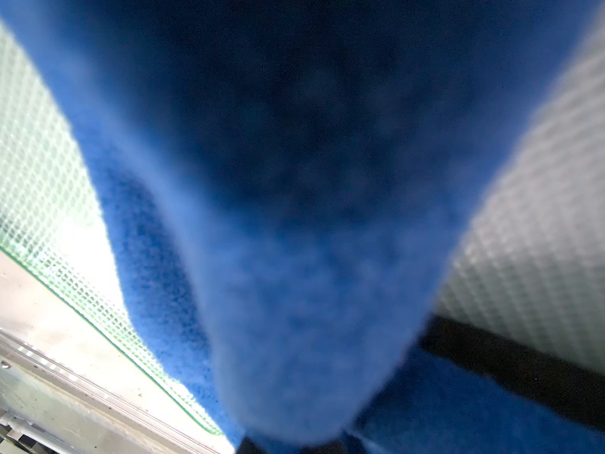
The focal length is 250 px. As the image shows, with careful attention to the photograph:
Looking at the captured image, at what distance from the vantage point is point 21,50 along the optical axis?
57 mm

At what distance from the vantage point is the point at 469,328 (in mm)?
81

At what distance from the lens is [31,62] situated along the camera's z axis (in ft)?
0.189

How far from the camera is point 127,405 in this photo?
7.95 inches

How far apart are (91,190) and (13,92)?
0.093 ft

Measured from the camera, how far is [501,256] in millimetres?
62

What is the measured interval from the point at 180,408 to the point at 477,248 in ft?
0.660

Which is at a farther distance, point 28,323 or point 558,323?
point 28,323

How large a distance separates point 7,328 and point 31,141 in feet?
0.637

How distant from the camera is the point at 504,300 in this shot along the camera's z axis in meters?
0.068

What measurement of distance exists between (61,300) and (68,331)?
36mm

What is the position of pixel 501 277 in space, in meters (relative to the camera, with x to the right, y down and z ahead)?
(0.048, 0.011, 0.065)

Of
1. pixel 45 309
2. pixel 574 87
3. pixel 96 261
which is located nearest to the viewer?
pixel 574 87

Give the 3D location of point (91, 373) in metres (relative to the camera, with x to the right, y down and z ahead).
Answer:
(-0.156, 0.100, 0.178)

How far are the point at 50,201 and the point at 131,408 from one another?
19.7 cm

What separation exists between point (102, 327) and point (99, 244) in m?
0.068

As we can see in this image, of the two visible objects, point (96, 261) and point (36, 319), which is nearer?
point (96, 261)

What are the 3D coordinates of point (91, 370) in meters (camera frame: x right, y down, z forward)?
(-0.153, 0.097, 0.176)

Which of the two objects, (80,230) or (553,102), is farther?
(80,230)

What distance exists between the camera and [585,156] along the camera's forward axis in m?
0.050

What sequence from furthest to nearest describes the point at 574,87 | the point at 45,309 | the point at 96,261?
the point at 45,309
the point at 96,261
the point at 574,87

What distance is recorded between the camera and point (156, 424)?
0.209m

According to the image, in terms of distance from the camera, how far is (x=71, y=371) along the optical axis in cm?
19.0
